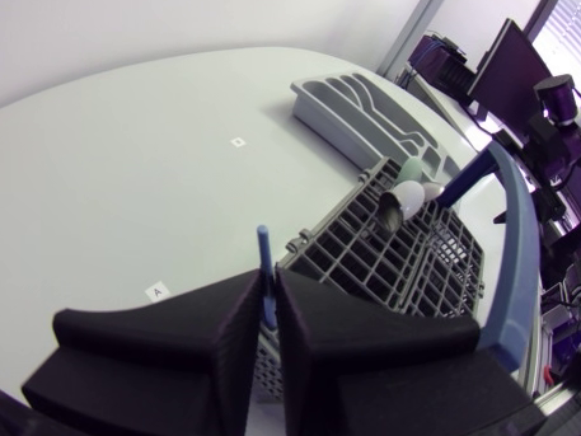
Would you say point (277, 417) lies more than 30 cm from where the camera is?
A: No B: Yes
A
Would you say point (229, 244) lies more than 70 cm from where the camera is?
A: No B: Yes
A
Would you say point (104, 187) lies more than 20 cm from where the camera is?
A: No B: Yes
B
